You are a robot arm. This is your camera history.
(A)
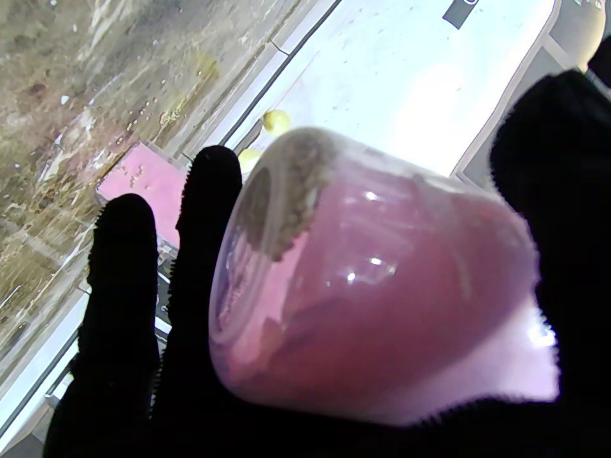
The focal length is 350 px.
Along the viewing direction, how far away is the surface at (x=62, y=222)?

22.8 cm.

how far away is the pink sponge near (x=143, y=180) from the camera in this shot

The depth is 25.2 cm.

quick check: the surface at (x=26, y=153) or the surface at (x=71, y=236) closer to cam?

The surface at (x=26, y=153).

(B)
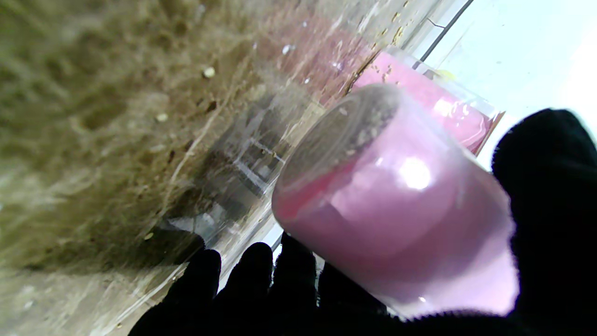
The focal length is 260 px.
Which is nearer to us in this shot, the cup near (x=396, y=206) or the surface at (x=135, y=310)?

Closer: the cup near (x=396, y=206)

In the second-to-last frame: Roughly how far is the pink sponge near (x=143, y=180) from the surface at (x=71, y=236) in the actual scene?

Estimated: 7.6 cm.

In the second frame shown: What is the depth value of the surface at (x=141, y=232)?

8.8 cm.

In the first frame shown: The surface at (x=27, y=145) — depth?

Depth: 14.2 cm.

